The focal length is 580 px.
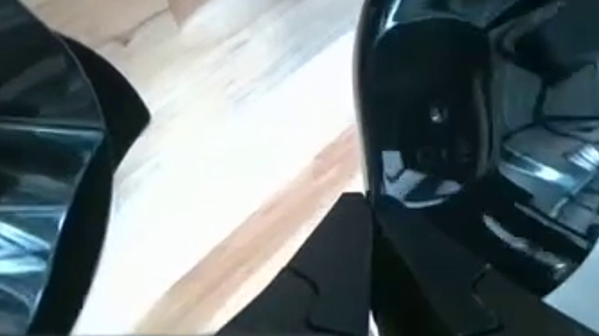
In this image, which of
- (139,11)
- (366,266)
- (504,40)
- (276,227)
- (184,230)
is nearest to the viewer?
(366,266)

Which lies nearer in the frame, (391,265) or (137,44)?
(391,265)

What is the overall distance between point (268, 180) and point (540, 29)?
6.20 inches

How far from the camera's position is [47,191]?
0.541 feet

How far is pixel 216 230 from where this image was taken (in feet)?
0.857

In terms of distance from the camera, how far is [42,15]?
0.637 ft

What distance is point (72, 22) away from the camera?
202mm

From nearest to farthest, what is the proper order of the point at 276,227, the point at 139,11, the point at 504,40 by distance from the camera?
the point at 504,40 < the point at 139,11 < the point at 276,227

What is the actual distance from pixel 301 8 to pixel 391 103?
0.153 meters

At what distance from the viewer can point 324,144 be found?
305 millimetres

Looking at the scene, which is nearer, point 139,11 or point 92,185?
point 92,185

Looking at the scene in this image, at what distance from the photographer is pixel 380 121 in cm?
14.0

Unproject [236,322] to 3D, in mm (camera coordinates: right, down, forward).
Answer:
(-7, 16, 64)

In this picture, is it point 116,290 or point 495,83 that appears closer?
point 495,83

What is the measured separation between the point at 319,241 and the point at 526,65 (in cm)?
9.6

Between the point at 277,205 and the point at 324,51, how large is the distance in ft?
0.270

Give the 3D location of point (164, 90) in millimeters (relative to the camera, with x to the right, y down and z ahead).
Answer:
(-54, -31, 232)

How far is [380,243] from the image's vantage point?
0.088 m

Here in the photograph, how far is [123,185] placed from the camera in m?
0.225

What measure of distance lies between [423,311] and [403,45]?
0.278ft

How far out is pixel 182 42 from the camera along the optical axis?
235 millimetres

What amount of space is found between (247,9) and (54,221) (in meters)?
0.132

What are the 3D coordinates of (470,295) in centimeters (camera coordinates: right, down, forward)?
(2.0, 1.5, 6.8)
